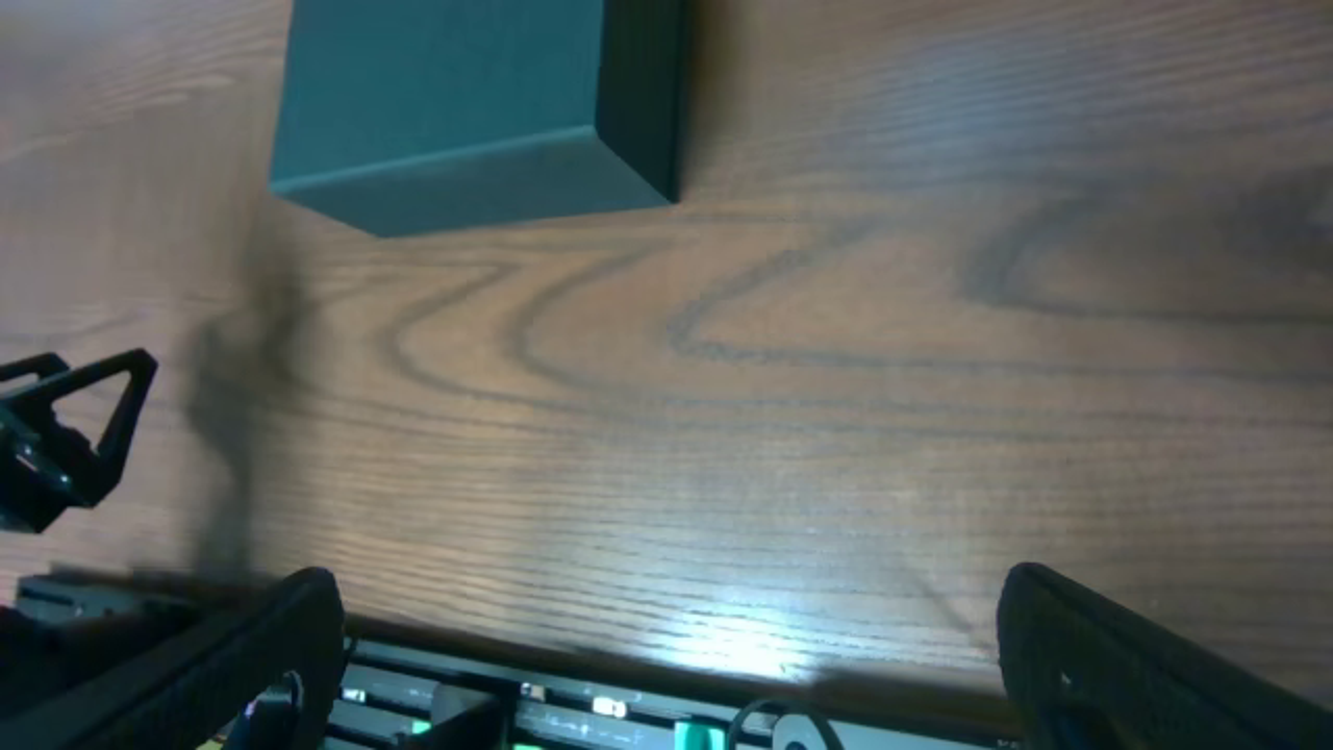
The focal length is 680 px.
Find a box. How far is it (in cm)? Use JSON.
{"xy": [480, 111], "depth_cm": 29.2}
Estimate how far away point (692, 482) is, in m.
0.316
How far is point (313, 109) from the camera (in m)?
0.341
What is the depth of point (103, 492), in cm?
34.6
